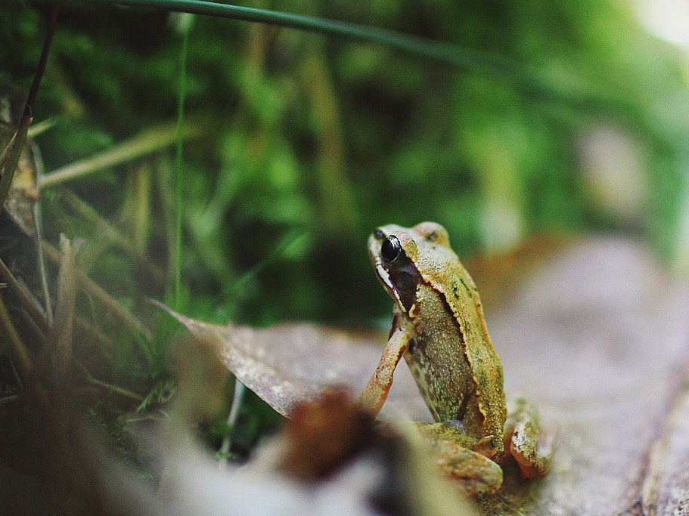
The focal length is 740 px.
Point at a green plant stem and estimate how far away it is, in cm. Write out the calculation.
Pixel: (180, 180)
Edge pixels: (178, 309), (184, 26)
Size in pixels = sqrt((184 - 178)**2 + (309 - 26)**2) = 283 px
True size ~ 3.5 cm
Depth = focal length * true size / size in pixels = 740 * 3.5 / 283 = 9.2 cm
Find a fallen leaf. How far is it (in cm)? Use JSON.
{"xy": [626, 450], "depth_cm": 9.9}
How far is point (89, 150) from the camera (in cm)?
10.8
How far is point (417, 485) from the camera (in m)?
0.068
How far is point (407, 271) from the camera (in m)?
0.110
